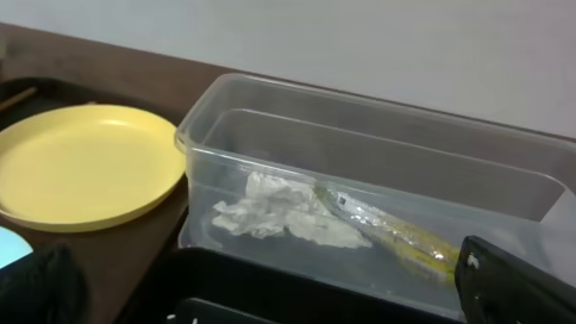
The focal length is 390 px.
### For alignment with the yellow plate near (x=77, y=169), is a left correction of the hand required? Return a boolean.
true

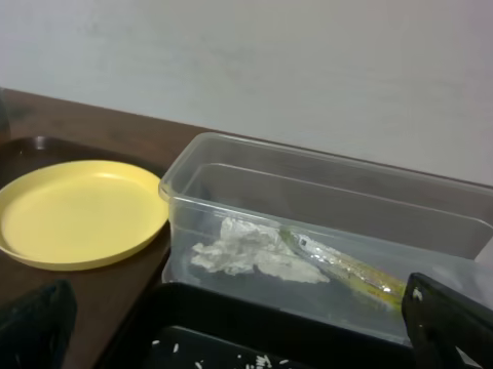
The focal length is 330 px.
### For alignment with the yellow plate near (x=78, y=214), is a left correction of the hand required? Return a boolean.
true

